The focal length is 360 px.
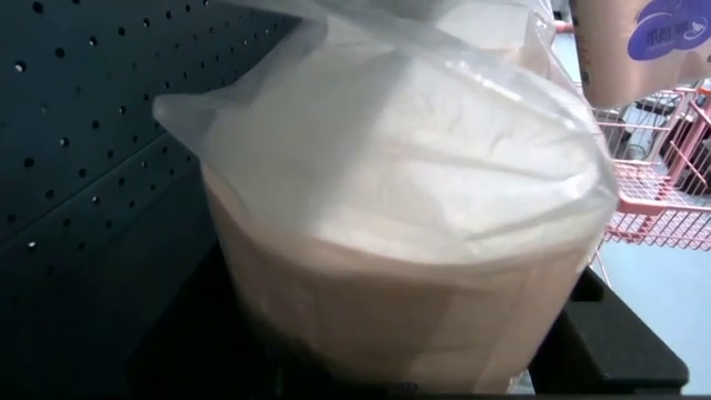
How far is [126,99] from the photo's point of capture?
294 millimetres

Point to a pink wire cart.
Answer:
[656,200]

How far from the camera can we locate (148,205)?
32.9 cm

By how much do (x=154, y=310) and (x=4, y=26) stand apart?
0.198 meters

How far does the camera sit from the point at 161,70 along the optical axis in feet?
1.064

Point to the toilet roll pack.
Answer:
(411,222)

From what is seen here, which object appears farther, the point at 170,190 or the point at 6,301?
the point at 170,190

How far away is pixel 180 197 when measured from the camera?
13.61 inches

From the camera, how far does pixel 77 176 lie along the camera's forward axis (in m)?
0.262

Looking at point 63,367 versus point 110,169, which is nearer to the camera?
point 63,367

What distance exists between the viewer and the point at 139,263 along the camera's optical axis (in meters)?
0.286

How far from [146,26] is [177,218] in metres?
0.166

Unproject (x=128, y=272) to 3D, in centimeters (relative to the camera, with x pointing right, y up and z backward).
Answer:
(-17.9, -5.5, -27.9)

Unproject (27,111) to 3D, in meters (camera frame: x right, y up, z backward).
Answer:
(-0.210, 0.057, -0.227)

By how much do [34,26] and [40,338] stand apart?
0.201 metres

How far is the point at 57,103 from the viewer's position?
243 mm

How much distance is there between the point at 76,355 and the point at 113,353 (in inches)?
0.90

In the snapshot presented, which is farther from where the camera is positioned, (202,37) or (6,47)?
(202,37)

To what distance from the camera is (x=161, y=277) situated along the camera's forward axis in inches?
11.06
